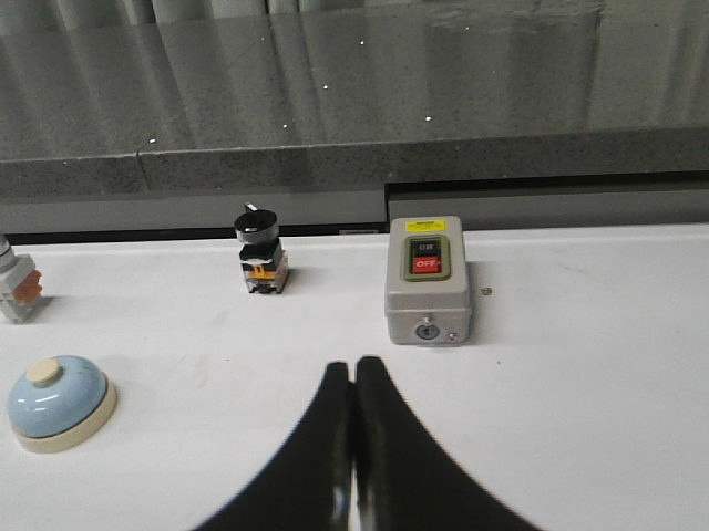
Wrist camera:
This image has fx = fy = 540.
* **farther object (pixel column 155, row 445 | pixel column 203, row 85):** Pixel column 203, row 85
* **nearest to cam (pixel column 666, row 408|pixel column 240, row 188):** Pixel column 666, row 408
* **greater camera distance (pixel column 58, row 249, pixel column 270, row 352):** Pixel column 58, row 249
* **estimated depth of pixel column 341, row 266:** 0.49 m
* **line length pixel column 155, row 445 to pixel column 341, row 266:** 0.21 m
